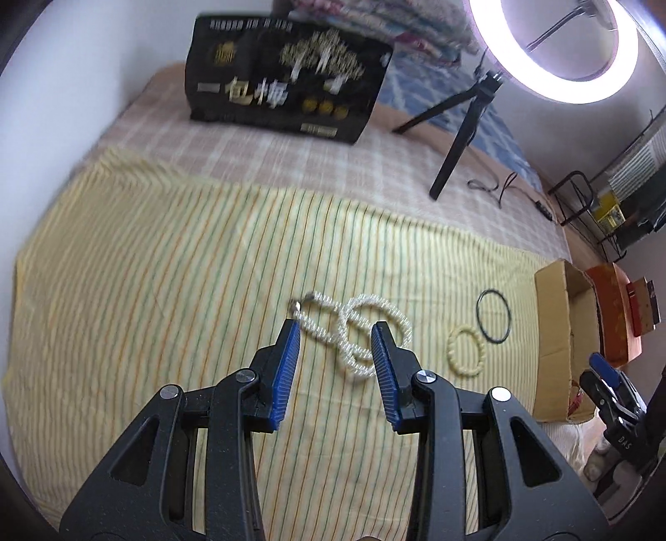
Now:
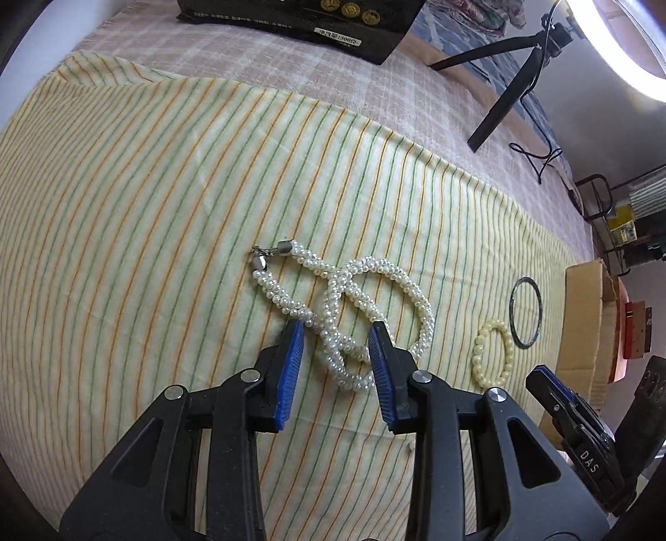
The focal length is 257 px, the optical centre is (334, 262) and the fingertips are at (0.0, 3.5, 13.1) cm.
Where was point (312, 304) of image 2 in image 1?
[330, 328]
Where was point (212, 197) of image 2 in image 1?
[260, 270]
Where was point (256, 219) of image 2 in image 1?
[289, 282]
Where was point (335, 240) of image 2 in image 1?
[339, 289]
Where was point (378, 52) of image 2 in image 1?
[351, 135]
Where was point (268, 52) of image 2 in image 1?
[271, 153]
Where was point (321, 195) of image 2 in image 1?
[326, 262]
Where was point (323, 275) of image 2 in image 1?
[335, 310]
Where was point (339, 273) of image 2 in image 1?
[345, 307]
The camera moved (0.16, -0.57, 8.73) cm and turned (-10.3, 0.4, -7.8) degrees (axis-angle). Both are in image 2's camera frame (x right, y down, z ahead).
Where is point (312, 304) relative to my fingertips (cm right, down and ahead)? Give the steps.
In image 1: (330, 328)
Lens distortion: too large to triangulate
Estimated depth ≈ 13.0 cm
Right of the camera = (x − centre x) × depth ÷ focal length = (312 − 334) × 13.0 ÷ 257 = -1.1 cm
Down from the camera = (y − centre y) × depth ÷ focal length = (304 − 262) × 13.0 ÷ 257 = 2.1 cm
From the fingertips = (right, down, depth) − fingertips = (-1.1, 2.1, 13.0) − (0.0, 3.5, 13.1) = (-1.1, -1.4, -0.1) cm
Between the fingers? maybe
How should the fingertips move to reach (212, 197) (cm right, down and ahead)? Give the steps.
In image 1: (260, 270)
Lens distortion: too large to triangulate
Estimated depth ≈ 12.0 cm
Right of the camera ≈ -6.3 cm
Down from the camera ≈ -3.4 cm
From the fingertips = (right, down, depth) − fingertips = (-6.3, -3.4, 12.0) − (0.0, 3.5, 13.1) = (-6.3, -6.9, -1.1) cm
Between the fingers? no
